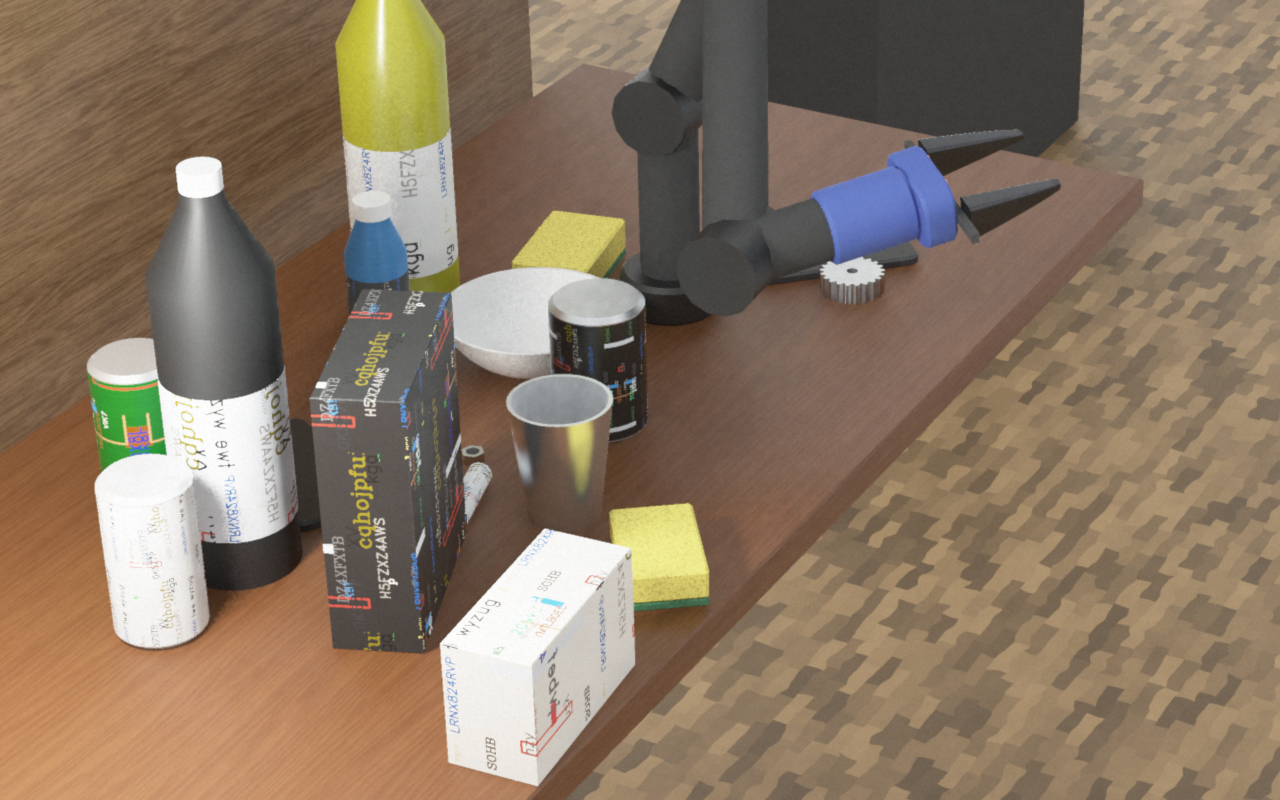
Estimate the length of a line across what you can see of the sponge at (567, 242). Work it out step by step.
Actual span ≈ 8.4 cm
Edges: (530, 239), (625, 249)
Apparent span = √((625 - 530)² + (249 - 239)²) = 96 px
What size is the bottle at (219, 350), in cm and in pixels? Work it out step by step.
Actual span ≈ 31.7 cm
Edges: (196, 158), (248, 588)
Apparent span = √((248 - 196)² + (588 - 158)²) = 433 px
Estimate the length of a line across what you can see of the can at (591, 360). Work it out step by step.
Actual span ≈ 7.3 cm
Edges: (550, 362), (646, 359)
Apparent span = √((646 - 550)² + (362 - 359)²) = 96 px
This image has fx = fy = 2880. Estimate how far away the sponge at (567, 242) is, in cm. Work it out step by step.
Distance = focal length · actual span / apparent span = 2880 · 8.4 / 96 = 252.0 cm
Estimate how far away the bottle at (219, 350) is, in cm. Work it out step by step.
Distance = focal length · actual span / apparent span = 2880 · 31.7 / 433 = 210.8 cm
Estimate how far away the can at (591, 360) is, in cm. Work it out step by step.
Distance = focal length · actual span / apparent span = 2880 · 7.3 / 96 = 219.0 cm
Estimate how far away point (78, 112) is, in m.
2.32
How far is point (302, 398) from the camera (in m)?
2.29
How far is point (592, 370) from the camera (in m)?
2.18
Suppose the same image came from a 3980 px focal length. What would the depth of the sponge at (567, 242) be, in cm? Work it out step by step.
Distance = focal length · actual span / apparent span = 3980 · 8.4 / 96 = 348.2 cm
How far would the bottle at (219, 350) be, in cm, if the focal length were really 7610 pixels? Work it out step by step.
Distance = focal length · actual span / apparent span = 7610 · 31.7 / 433 = 557.1 cm
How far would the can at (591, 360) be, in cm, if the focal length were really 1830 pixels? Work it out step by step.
Distance = focal length · actual span / apparent span = 1830 · 7.3 / 96 = 139.2 cm
